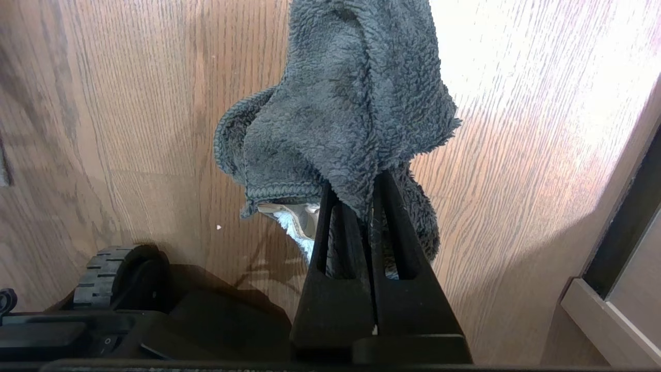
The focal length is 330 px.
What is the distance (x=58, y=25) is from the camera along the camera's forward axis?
417mm

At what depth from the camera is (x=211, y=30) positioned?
40.9 cm

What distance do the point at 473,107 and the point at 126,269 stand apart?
0.518m

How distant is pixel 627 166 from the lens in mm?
448

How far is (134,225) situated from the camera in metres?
0.532

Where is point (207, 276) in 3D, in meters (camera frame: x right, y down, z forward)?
(-0.207, 0.149, 0.565)

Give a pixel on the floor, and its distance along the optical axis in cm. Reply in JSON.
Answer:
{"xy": [516, 154], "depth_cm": 44.9}

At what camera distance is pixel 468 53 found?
40.1 cm

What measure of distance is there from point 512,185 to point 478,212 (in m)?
0.059

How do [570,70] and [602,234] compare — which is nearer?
[570,70]

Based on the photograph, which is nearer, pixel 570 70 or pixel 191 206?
pixel 570 70

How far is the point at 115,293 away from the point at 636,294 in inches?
26.69

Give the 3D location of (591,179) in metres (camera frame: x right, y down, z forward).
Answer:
(0.362, -0.011, 0.458)

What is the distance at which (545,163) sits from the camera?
0.452 meters

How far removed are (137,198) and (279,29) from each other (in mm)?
332

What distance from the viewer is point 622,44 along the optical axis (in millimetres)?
394

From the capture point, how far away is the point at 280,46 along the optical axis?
41.2 centimetres

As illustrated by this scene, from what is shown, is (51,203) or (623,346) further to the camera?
(51,203)

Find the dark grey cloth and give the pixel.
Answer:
(345, 103)
